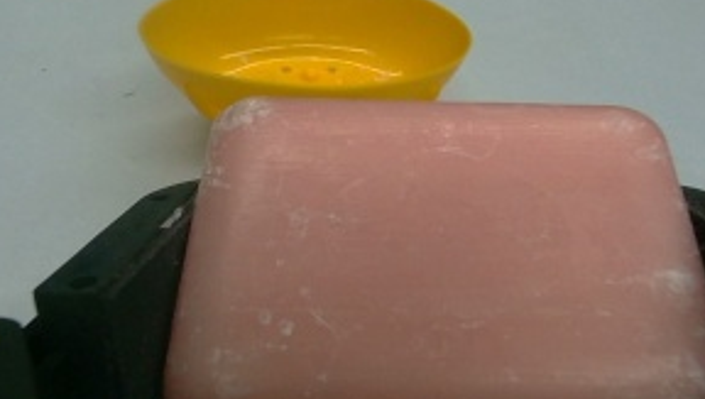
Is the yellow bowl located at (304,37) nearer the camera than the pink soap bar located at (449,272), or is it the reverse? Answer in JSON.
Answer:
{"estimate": "pink soap bar"}
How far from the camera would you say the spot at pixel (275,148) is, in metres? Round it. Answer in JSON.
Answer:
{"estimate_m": 0.08}
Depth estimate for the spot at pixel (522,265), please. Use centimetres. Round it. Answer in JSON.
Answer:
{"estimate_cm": 7}
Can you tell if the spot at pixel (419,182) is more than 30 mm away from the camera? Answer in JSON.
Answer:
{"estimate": true}
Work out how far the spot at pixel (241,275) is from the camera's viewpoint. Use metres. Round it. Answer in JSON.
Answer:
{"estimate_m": 0.07}
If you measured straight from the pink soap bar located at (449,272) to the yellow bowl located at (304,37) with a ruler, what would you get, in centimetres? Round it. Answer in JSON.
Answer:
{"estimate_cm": 19}
